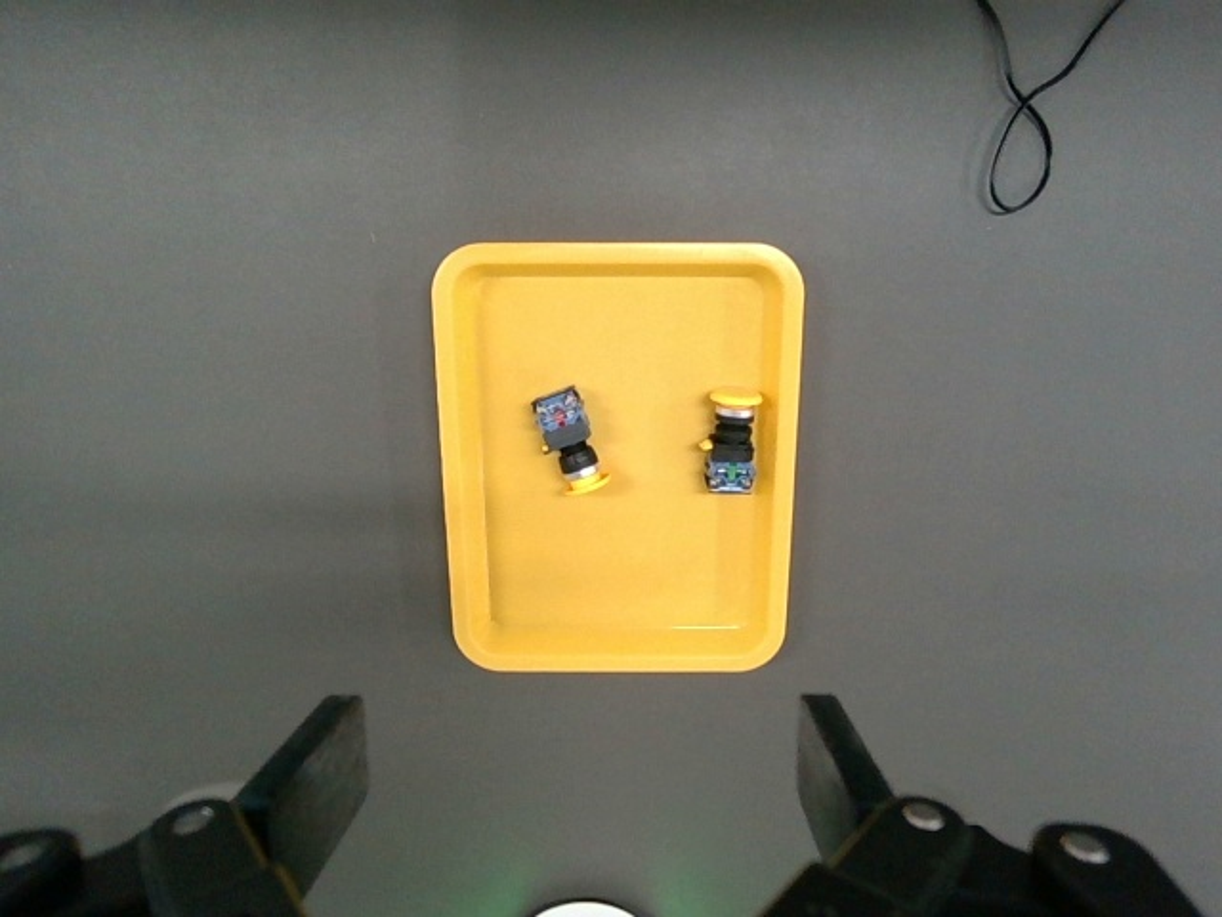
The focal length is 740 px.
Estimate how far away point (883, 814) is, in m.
0.11
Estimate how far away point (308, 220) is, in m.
0.54
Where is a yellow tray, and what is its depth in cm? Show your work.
Pixel: (646, 574)
Edge pixels: (618, 245), (618, 669)
Size in pixels = 669 - 245 = 424 px
True size ≈ 33.2 cm
Distance = focal length · true size / size in pixels = 740 · 33.2 / 424 = 57.9 cm
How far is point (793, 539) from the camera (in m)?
0.60
